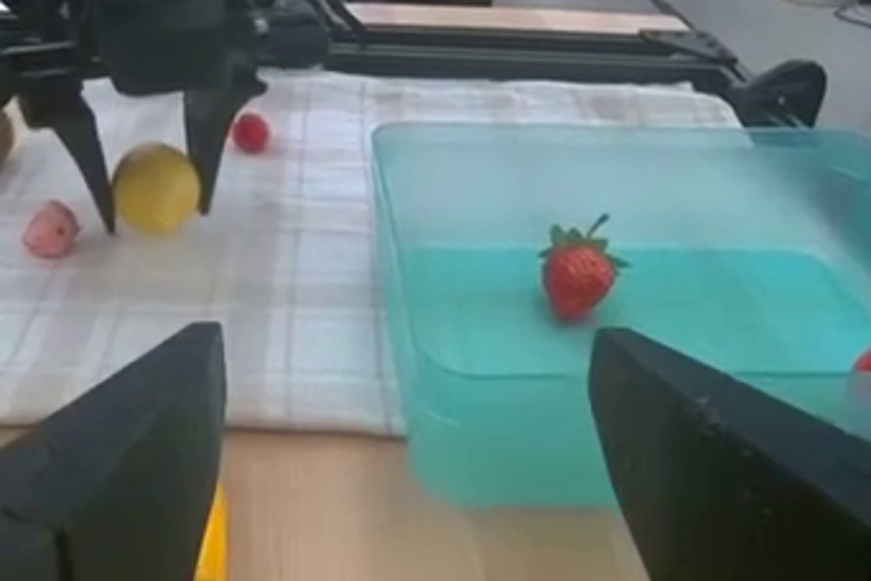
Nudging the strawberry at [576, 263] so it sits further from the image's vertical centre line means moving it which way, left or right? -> right
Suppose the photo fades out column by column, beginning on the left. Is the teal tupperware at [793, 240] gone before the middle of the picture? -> no
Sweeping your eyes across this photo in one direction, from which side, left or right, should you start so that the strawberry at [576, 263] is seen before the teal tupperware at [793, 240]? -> left
